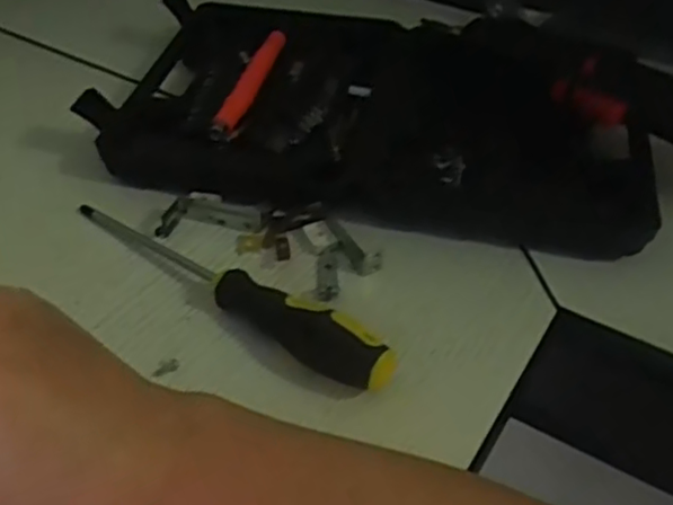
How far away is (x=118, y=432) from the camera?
9.08 inches

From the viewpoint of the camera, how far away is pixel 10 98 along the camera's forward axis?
58.4cm

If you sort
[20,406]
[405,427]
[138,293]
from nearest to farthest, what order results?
[20,406], [405,427], [138,293]

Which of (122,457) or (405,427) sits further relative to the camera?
(405,427)

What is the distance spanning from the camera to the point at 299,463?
10.30 inches

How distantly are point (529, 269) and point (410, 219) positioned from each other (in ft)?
0.25

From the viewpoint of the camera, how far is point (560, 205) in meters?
0.46

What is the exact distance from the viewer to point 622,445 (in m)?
0.49

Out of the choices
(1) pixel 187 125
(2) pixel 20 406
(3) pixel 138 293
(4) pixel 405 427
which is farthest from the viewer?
(1) pixel 187 125

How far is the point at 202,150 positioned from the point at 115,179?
2.33 inches

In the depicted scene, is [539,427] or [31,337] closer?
[31,337]

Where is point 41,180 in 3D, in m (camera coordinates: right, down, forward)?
(-0.195, -0.047, 0.496)

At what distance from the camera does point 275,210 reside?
18.54 inches

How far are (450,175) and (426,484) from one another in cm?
26.1

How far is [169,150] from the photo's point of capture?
0.49 meters

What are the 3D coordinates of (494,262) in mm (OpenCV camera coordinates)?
(91, 6, 447)

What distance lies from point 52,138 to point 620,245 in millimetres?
382

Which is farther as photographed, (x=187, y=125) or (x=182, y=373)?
(x=187, y=125)

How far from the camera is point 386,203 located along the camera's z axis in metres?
0.47

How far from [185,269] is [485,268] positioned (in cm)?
17.1

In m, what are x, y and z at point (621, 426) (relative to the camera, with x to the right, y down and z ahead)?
(0.173, 0.106, 0.477)

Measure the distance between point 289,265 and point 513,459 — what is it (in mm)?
225

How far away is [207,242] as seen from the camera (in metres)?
0.46
